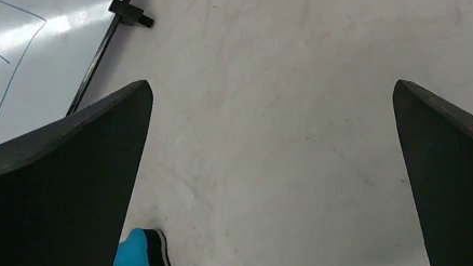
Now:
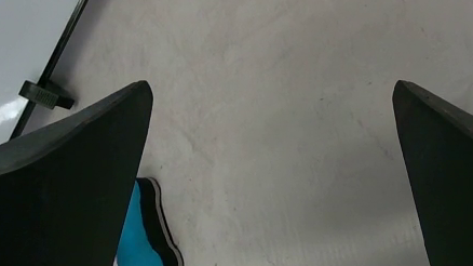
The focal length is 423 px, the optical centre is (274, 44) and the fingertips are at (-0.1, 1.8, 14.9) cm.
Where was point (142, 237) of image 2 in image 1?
out of view
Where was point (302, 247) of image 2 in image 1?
out of view
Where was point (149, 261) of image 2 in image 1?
out of view
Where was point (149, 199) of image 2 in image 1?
[156, 249]
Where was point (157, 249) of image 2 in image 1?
out of view
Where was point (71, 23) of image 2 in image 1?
[80, 92]
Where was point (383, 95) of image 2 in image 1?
[360, 130]
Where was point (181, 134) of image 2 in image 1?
[184, 184]
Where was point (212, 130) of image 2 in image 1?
[211, 177]
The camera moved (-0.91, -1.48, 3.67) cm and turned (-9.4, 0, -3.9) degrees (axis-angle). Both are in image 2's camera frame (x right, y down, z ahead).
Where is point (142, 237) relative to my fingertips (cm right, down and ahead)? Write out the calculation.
Match in image 1: out of view, so can't triangulate
Depth by eye ≈ 26.1 cm
Right of the camera ≈ -8.3 cm
Down from the camera ≈ 12.0 cm
Offset = (right, down, depth) - fingertips = (-8.3, 12.0, 26.1) - (-0.1, 1.8, 14.9) = (-8.2, 10.2, 11.2) cm
Between the fingers? no
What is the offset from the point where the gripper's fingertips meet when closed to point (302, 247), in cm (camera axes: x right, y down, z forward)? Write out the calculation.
Match in image 1: out of view, so can't triangulate
Depth by eye ≈ 23.1 cm
Right of the camera = (x - centre x) * depth / focal length = (302 - 274) * 23.1 / 423 = 1.5 cm
Down from the camera = (y - centre y) * depth / focal length = (247 - 44) * 23.1 / 423 = 11.1 cm
Offset = (right, down, depth) - fingertips = (1.5, 11.1, 23.1) - (-0.1, 1.8, 14.9) = (1.6, 9.3, 8.2) cm
Between the fingers? no
